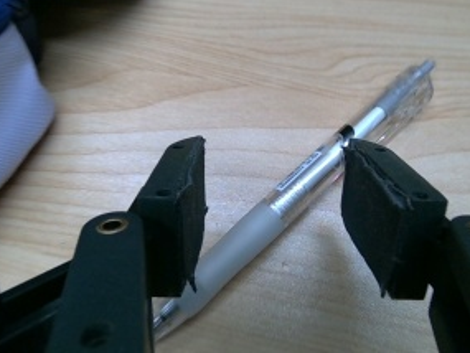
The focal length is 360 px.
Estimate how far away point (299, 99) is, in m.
0.15
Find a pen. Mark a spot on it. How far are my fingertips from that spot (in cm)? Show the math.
Where the fingertips would meet: at (273, 175), depth ≈ 11.2 cm
Pen: at (383, 119), depth ≈ 13.2 cm
Ahead = object depth − fingertip depth = 13.2 − 11.2 = 2.0 cm
Right of the fingertips ≈ 4.2 cm
Down from the fingertips ≈ -2.0 cm
Total distance = √(ahead² + right² + down²) = √(2.0² + 4.2² + (-2.0)²) = 5.1 cm
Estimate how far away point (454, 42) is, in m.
0.16
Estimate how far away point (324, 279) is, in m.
0.11
